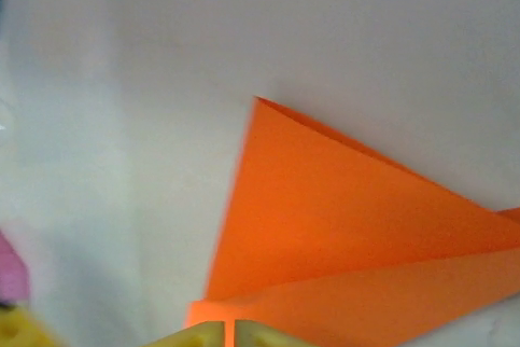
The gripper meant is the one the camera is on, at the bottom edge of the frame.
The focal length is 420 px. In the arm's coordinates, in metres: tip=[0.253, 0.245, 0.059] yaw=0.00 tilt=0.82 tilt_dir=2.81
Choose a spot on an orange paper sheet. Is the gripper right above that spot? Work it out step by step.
Orange paper sheet: at (347, 252)
Going straight down, the gripper lands at: (344, 278)
Offset right in the picture ≈ 0.000 m
Offset up in the picture ≈ 0.008 m
Picture right, in the arm's axes = (cos(yaw), sin(yaw)) = (cos(0.00), sin(0.00)) = (1.000, 0.000)
Picture up, in the arm's axes = (-sin(yaw), cos(yaw)) = (0.000, 1.000)
Move = offset right × picture right + offset up × picture up = 0.000 × (1.000, 0.000) + 0.008 × (0.000, 1.000) = (0.000, 0.008) m
Target = tip + move = (0.253, 0.245) + (0.000, 0.008) = (0.253, 0.253) m
Length of the move = √(0.000² + 0.008²) = 0.008 m
Lined up (within 0.02 m)? 0.008 < 0.02, so yes
